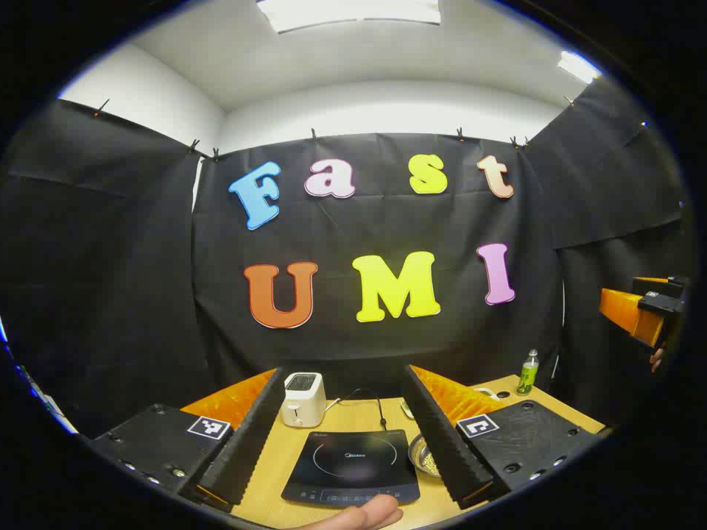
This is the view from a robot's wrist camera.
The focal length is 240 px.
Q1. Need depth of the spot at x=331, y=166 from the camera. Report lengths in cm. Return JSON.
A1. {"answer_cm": 101.0}

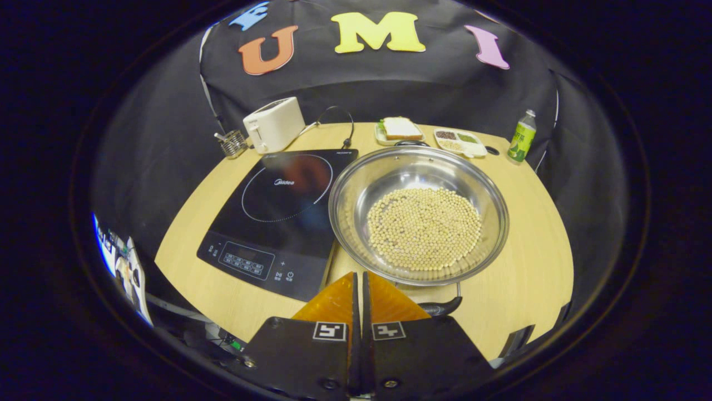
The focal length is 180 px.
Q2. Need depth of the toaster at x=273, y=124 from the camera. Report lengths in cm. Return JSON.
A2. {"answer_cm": 43.1}

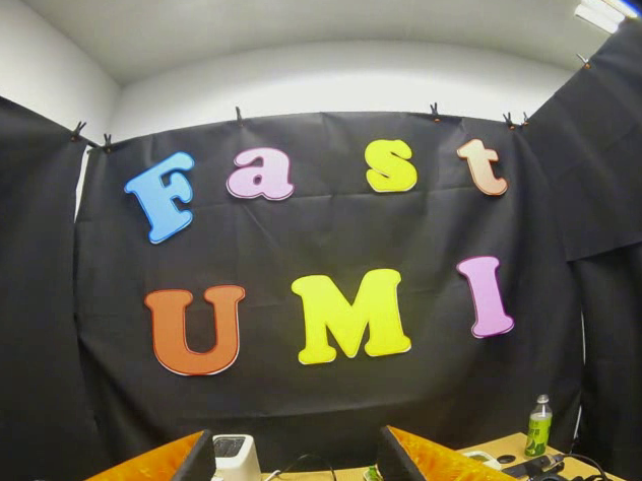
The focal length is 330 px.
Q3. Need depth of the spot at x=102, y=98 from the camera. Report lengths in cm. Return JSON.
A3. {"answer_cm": 173.1}

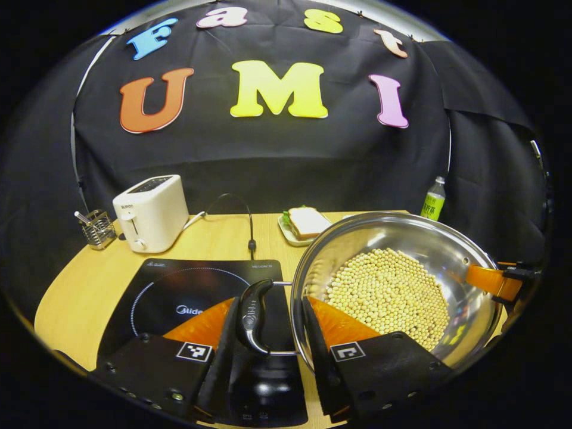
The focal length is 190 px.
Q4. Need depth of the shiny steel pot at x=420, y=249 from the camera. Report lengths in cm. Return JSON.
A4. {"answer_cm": 22.7}

